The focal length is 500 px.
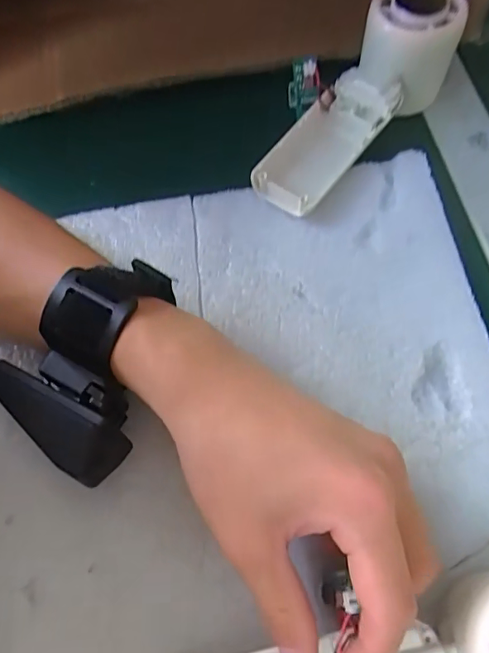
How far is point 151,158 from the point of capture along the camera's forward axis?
0.422m

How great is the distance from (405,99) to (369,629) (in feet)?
0.990

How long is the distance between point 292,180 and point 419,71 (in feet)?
0.339

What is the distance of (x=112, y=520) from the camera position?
0.732 feet

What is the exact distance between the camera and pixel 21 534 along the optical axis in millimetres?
221

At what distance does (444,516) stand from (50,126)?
14.41 inches

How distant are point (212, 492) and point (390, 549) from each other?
2.52 inches

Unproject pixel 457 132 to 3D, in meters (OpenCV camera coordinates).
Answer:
(0.139, -0.125, 0.343)

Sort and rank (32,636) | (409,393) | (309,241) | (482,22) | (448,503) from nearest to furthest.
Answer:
1. (32,636)
2. (448,503)
3. (409,393)
4. (309,241)
5. (482,22)

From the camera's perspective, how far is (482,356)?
263 mm

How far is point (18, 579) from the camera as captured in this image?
0.688 ft

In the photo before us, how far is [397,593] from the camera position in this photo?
15.9 cm

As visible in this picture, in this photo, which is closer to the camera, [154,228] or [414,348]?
[414,348]

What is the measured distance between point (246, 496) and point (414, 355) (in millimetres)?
135

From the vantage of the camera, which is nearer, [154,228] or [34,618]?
[34,618]

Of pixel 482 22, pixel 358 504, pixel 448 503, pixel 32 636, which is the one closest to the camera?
pixel 358 504

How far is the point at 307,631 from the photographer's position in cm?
17.2

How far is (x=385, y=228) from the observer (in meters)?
0.294

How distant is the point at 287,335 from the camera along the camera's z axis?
0.266 meters

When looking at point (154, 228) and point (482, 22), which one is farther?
point (482, 22)

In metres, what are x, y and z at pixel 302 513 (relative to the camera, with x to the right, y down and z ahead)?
(0.020, 0.065, 0.167)

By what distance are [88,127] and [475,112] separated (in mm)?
269

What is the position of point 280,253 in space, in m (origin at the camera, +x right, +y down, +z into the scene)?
(0.020, -0.040, 0.288)
